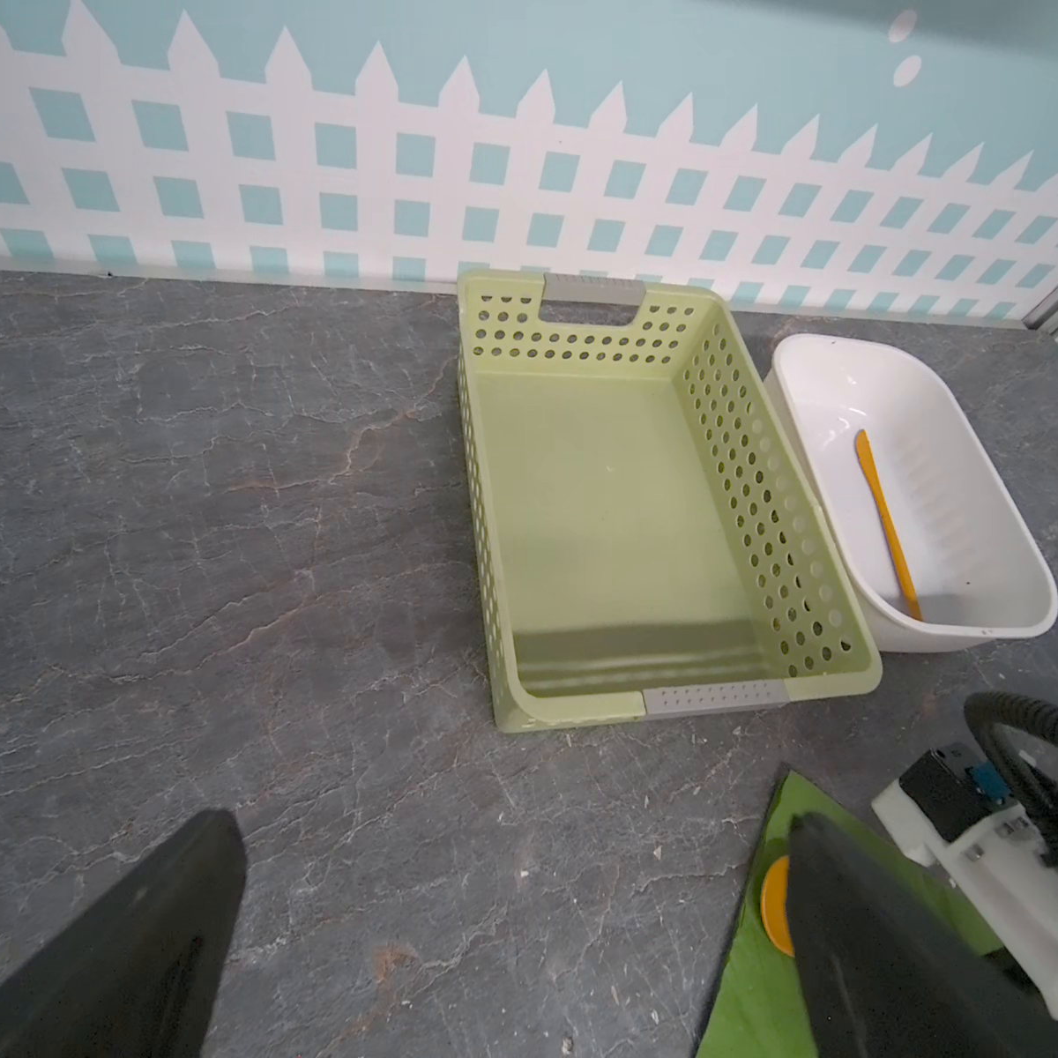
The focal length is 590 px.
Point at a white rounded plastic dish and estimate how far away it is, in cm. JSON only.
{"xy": [843, 383], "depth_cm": 52.8}
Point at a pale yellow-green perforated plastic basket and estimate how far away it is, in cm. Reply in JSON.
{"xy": [666, 589], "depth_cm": 41.2}
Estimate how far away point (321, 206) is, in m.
0.487
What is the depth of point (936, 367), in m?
0.622
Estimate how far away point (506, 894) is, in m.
0.306
